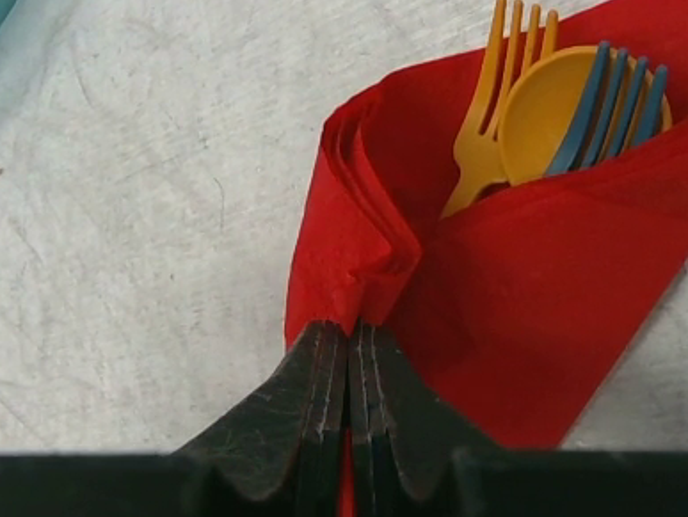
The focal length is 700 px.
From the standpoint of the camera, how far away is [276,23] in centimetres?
24.1

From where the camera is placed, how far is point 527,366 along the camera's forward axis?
0.18m

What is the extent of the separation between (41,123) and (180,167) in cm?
10.1

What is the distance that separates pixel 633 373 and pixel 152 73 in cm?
21.0

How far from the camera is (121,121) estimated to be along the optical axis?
290 mm

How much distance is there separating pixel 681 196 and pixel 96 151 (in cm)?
23.4

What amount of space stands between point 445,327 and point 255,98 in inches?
4.58

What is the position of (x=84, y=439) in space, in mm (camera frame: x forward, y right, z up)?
(304, -112, -78)

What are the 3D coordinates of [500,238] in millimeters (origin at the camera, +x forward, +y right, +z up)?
(173, 39, 5)

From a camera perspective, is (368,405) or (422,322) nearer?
(368,405)

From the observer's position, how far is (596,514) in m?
0.03

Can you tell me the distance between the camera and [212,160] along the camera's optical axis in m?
0.26

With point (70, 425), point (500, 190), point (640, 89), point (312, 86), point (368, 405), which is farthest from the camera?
point (70, 425)

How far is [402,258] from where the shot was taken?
15.5cm

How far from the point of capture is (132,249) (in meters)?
0.29

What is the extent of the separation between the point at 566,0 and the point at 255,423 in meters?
0.15

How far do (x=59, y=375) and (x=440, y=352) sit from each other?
0.675 feet

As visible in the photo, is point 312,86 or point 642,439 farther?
point 312,86

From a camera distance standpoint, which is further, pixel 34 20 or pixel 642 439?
pixel 34 20

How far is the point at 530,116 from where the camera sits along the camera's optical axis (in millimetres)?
171

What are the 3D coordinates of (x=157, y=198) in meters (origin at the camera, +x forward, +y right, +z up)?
(0.277, -0.074, 0.024)

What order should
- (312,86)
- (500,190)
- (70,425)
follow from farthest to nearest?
(70,425)
(312,86)
(500,190)

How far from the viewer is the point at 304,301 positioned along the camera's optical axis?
164 millimetres
